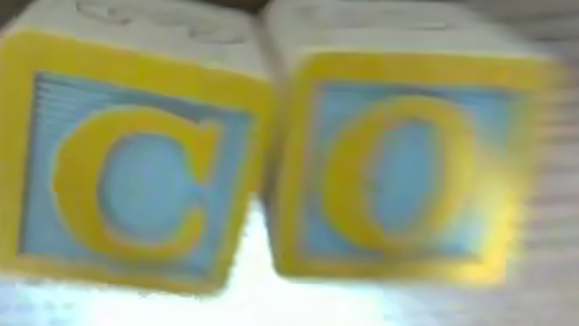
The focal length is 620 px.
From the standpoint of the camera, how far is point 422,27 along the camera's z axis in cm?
7.8

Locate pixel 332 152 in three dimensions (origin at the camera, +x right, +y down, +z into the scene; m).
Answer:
(0.005, -0.001, 0.070)

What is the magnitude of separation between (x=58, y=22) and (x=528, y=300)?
100 mm

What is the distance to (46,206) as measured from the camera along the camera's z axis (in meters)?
0.067

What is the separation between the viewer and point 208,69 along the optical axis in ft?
0.210

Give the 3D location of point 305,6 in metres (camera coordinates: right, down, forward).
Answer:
(0.002, -0.022, 0.087)

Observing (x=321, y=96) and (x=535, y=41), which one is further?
(x=535, y=41)

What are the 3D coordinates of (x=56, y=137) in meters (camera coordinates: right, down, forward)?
(-0.024, -0.003, 0.064)

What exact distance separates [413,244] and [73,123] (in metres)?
0.042

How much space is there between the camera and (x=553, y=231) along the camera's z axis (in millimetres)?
117

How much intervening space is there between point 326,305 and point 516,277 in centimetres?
3.7

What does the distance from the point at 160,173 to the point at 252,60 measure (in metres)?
0.016

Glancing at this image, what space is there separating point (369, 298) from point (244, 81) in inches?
2.59

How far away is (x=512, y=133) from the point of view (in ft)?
0.236

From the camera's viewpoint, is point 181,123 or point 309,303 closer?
point 181,123

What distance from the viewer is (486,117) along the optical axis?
7.1 centimetres

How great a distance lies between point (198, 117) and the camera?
0.214 feet

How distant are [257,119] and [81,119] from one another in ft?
0.060

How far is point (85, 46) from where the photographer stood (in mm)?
62

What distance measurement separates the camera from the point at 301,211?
73 mm

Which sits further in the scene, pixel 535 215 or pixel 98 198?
pixel 535 215
